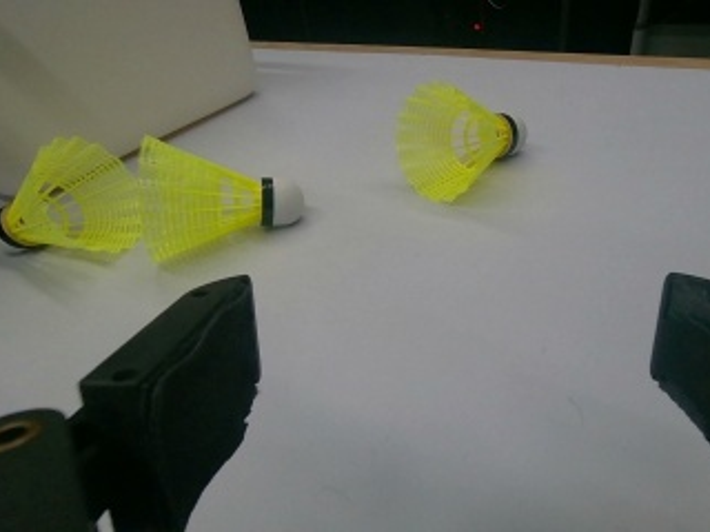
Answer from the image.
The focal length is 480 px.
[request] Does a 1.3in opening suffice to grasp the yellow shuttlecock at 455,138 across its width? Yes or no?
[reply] no
